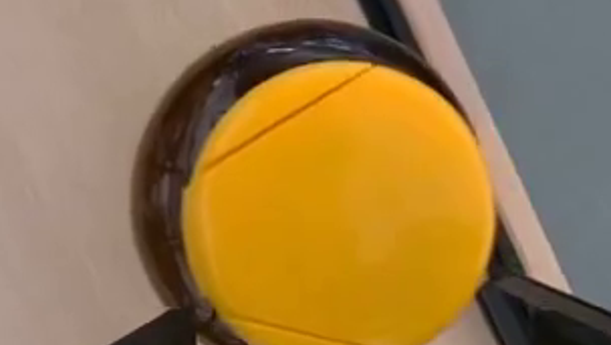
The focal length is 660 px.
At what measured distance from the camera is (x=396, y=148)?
0.313 ft

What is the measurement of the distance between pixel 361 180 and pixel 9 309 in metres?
0.178

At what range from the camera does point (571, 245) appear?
3.838ft

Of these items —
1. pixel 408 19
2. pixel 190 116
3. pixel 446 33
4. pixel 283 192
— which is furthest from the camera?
pixel 446 33

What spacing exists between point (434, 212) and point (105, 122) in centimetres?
16.0

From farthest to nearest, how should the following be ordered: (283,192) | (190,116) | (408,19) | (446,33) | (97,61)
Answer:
(446,33)
(408,19)
(97,61)
(190,116)
(283,192)

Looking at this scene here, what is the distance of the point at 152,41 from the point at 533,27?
1.039m

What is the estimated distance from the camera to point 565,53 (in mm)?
1156

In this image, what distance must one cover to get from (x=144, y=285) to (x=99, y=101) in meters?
0.065

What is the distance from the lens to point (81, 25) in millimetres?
227

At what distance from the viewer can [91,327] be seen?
0.750 ft

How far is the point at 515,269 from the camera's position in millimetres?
279

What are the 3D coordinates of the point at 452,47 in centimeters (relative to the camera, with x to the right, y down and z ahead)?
(6.3, -5.3, 28.7)

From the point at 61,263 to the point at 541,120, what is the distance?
1.057 meters

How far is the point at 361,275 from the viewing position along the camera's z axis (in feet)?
0.311

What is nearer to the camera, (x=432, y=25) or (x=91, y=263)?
(x=91, y=263)

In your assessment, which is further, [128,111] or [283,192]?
[128,111]

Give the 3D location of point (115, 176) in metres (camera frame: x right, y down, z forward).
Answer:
(-0.066, 0.002, 0.229)

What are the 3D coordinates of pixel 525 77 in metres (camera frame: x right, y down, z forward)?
(0.380, -0.162, 1.147)

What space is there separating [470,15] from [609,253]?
0.495m

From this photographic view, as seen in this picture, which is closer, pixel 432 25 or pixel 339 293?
pixel 339 293

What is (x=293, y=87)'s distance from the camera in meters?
0.095

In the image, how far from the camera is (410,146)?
0.096m
